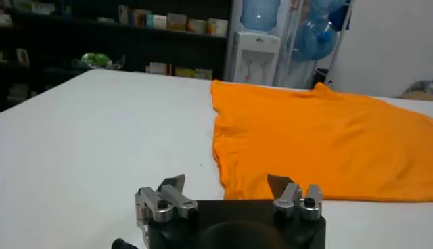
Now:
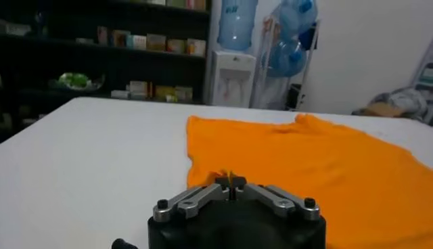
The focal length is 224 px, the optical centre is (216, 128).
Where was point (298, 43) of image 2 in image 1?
[328, 23]
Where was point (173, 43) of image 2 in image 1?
[194, 23]
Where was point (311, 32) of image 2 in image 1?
[344, 10]
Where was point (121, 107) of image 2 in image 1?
[138, 80]
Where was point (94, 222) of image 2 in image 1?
[100, 190]
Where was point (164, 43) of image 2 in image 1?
[184, 23]
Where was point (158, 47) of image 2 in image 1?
[179, 26]
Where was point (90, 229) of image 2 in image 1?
[95, 197]
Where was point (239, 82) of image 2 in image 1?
[261, 65]
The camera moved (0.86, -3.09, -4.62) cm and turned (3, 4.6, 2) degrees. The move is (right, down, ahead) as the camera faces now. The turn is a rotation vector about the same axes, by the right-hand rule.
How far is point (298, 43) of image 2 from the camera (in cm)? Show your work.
Match in image 1: (328, 23)
Lens distortion: small
Without the rotation = (328, 23) rotated by (-3, -4.6, -2) degrees = (301, 37)
Shift in y = 37 - 43 = -6 px, too small to triangulate
Estimated depth: about 170.8 cm
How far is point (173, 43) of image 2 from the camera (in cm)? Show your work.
Match in image 1: (194, 23)
Lens distortion: small
Without the rotation = (194, 23) rotated by (-3, -4.6, -2) degrees = (173, 37)
Shift in y = 37 - 43 = -6 px, too small to triangulate
Estimated depth: about 175.6 cm
